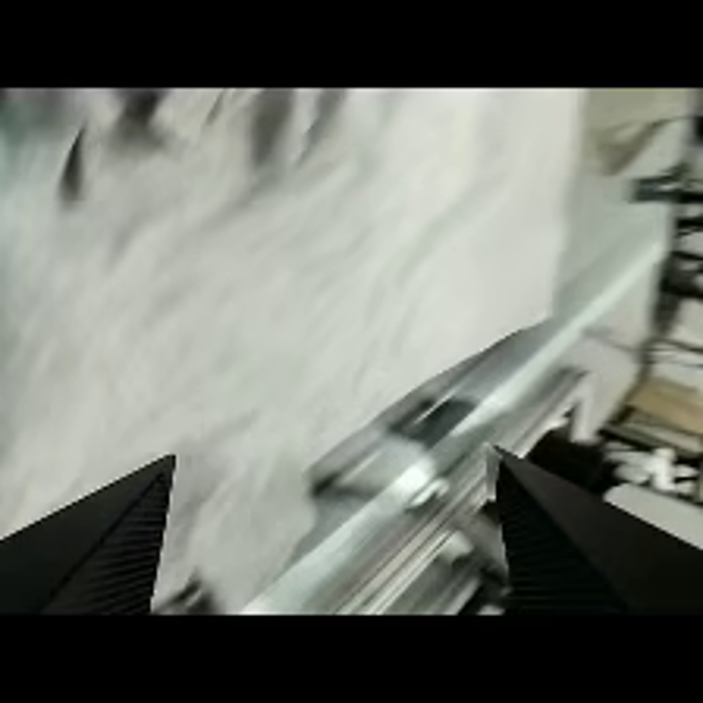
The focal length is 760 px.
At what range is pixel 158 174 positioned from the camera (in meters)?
0.319

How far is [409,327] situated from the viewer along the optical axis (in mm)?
574

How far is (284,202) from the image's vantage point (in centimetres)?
39.5

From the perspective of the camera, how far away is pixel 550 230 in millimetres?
732

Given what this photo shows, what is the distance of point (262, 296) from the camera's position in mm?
408

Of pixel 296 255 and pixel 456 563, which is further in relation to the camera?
pixel 456 563

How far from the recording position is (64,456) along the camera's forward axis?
0.332m

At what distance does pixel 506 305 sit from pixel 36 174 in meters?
0.533

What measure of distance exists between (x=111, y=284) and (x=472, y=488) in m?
0.505

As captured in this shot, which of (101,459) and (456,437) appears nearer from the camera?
(101,459)

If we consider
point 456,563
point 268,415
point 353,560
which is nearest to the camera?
point 268,415

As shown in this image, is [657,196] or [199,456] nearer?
[199,456]

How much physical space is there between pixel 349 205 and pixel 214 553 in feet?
0.733

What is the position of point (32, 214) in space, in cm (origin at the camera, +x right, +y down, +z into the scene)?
(-10.9, -5.5, 27.9)

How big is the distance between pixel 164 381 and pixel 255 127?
13.0 centimetres

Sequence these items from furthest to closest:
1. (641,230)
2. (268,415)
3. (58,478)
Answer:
(641,230) → (268,415) → (58,478)

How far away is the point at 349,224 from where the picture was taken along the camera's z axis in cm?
45.2

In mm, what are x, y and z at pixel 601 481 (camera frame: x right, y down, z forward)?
(283, 123, 781)

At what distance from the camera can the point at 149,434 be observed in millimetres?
372

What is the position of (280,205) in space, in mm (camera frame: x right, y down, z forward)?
(-24, -83, 394)

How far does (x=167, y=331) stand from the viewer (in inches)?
14.09

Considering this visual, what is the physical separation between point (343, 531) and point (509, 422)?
0.313m

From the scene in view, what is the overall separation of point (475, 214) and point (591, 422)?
0.609 meters
